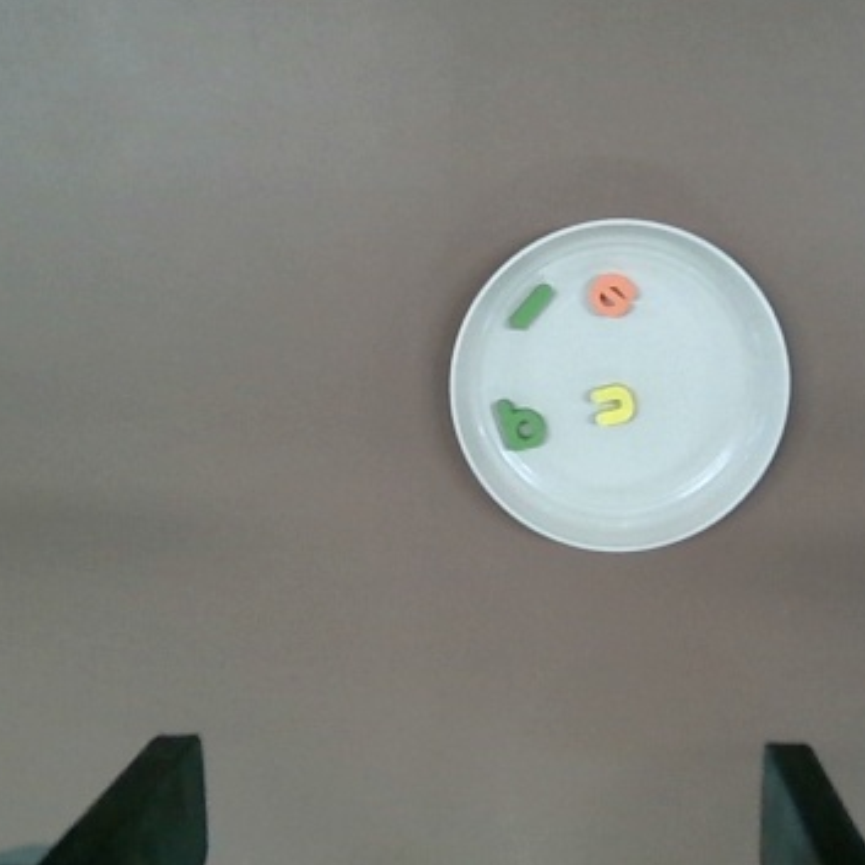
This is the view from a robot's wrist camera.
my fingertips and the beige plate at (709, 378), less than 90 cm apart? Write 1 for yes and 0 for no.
1
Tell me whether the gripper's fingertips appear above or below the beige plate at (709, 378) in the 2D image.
below
